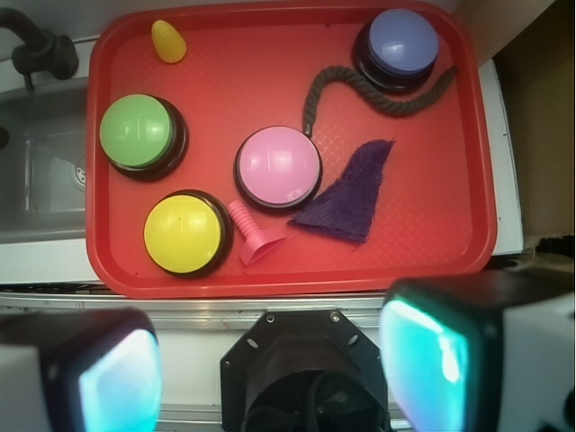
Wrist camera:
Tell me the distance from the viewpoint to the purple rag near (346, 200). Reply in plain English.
The distance between the lens and the purple rag near (346, 200) is 29 cm.
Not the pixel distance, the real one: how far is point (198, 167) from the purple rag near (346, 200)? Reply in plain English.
The actual distance between point (198, 167) and the purple rag near (346, 200) is close to 15 cm.
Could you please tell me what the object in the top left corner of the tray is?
It is a small yellow, egg-shaped object.
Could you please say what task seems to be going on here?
Possibly pressing buttons or picking up objects.
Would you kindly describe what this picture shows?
A camera on a gripper looks down at a red tray beside a sink, holding four round push buttons in different colours, a dark rope, a piece of cloth, a pink plastic screw and a small yellow object.
